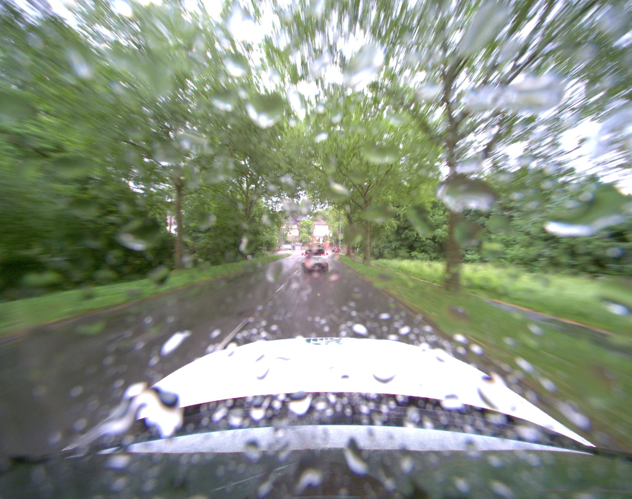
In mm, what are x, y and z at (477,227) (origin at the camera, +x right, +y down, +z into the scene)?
(26177, -3451, 39505)

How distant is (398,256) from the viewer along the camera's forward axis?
45.1 metres

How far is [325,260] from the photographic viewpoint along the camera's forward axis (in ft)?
48.3

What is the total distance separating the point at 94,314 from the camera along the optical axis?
5634 mm

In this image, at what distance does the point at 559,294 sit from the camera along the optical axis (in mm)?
11484

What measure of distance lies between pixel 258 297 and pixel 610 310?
12.9 metres

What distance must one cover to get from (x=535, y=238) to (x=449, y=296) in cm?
2716

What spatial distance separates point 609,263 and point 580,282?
5.32 metres

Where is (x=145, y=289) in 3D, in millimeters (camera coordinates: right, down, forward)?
(-5679, 1326, 7677)

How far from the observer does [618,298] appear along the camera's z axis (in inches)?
433

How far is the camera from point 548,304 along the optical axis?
35.0 ft

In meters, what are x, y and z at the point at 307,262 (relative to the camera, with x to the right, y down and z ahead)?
(-0.79, 0.87, 14.64)

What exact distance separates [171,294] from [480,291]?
1660cm

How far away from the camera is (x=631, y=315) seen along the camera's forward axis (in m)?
8.33

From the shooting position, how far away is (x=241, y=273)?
49.8ft

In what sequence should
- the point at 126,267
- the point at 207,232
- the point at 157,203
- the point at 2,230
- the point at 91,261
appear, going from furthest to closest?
the point at 207,232 > the point at 157,203 > the point at 126,267 > the point at 91,261 > the point at 2,230

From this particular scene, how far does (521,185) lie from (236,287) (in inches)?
531

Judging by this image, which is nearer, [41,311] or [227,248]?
[41,311]

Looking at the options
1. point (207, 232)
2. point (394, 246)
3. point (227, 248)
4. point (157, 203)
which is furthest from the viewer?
point (394, 246)

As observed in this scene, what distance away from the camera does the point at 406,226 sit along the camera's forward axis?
146 feet

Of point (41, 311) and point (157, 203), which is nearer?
point (41, 311)

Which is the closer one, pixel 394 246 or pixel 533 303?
pixel 533 303

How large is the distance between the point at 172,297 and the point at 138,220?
14.4 metres
